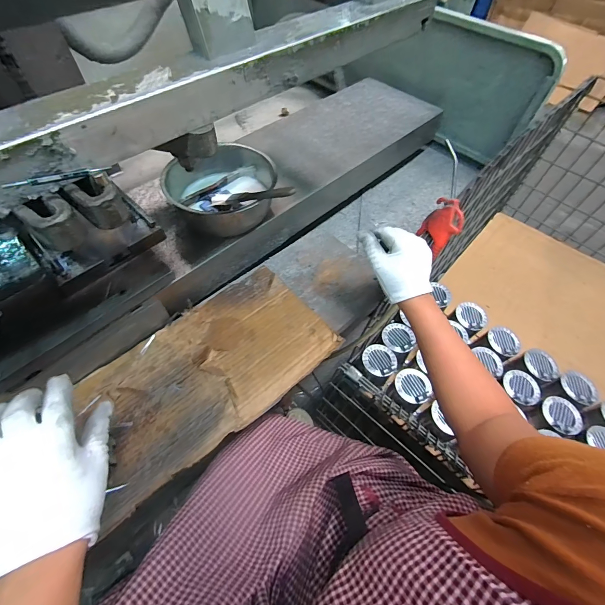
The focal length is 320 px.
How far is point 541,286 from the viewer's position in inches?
40.40

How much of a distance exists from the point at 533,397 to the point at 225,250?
776 mm

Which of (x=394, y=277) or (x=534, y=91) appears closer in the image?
(x=394, y=277)

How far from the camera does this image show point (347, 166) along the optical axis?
0.686m

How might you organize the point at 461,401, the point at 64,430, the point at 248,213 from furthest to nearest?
1. the point at 248,213
2. the point at 461,401
3. the point at 64,430

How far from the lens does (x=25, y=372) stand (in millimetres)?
398

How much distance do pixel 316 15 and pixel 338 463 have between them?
0.589m

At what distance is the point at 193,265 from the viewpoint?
542mm

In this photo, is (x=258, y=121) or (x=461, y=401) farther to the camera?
(x=258, y=121)

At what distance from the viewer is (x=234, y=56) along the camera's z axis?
0.982ft

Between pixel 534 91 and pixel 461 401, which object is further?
pixel 534 91

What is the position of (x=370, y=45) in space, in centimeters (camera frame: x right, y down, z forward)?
(8.5, -32.1, 40.4)

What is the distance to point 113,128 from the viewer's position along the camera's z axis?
0.823 ft

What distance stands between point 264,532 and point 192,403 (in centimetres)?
20.1

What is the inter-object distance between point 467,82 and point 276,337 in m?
0.751

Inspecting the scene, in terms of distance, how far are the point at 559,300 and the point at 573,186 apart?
0.396m

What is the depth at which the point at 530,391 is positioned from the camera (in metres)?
0.769

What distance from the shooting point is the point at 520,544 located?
21.6 centimetres

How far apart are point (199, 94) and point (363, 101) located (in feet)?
2.313

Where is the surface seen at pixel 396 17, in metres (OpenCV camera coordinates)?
(0.118, -0.357, 0.405)

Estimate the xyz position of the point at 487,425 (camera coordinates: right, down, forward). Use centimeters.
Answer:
(22.2, 14.8, 38.7)

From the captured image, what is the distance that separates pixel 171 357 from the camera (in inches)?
19.58

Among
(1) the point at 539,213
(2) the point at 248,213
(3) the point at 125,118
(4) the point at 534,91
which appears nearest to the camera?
(3) the point at 125,118
